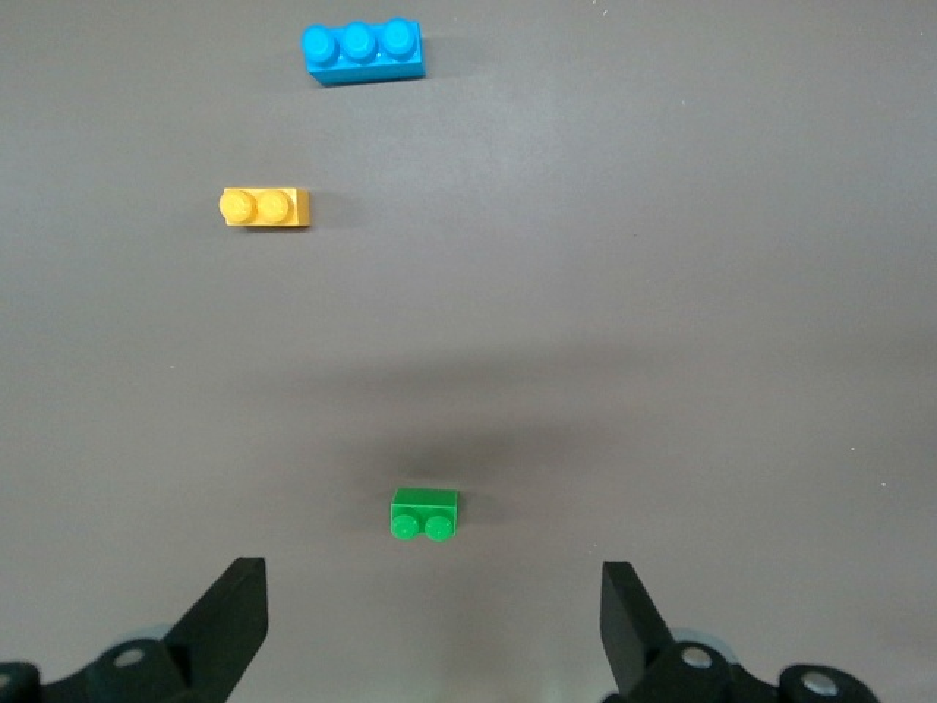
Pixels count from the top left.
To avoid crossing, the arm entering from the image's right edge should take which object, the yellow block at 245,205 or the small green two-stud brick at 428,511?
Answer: the small green two-stud brick
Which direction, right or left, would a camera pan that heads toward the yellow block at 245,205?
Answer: left
